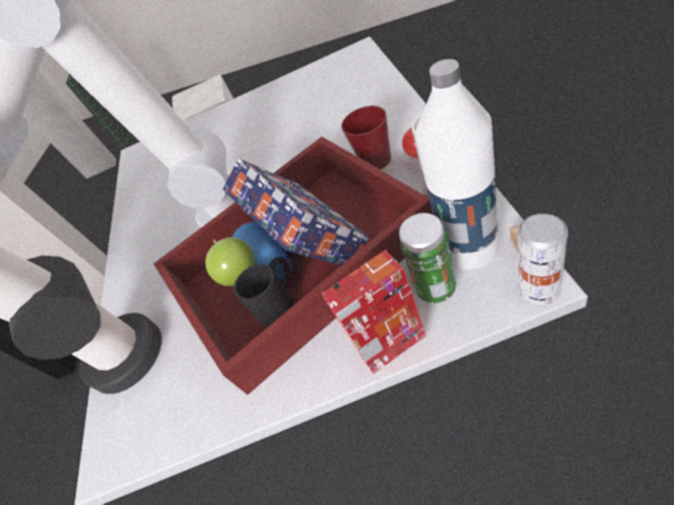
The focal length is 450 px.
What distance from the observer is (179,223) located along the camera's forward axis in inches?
38.48

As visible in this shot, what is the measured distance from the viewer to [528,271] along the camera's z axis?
1.829 feet

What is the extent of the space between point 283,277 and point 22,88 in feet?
1.570

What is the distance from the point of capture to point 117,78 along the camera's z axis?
2.192 ft

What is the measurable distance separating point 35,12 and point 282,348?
21.57 inches

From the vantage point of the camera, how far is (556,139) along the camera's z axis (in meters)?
1.887

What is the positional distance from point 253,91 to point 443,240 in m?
0.889

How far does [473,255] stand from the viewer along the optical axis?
64.8 centimetres

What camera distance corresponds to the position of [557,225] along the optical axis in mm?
518

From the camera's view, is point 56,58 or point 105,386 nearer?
point 56,58

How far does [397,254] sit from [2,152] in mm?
632

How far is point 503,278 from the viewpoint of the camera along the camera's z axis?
0.649m

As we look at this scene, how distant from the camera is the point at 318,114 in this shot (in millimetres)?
1072

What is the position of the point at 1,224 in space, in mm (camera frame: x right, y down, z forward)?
(-1051, -86, 1396)

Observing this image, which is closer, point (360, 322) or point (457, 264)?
point (360, 322)

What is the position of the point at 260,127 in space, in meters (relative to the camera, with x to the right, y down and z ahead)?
(-0.192, -0.314, 1.119)

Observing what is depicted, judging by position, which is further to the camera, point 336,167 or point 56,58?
point 336,167

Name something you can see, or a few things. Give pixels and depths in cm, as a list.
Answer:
- can (542, 258): 52.4 cm
- box (293, 214): 63.6 cm
- bottle (459, 167): 52.2 cm
- mug (269, 300): 66.5 cm
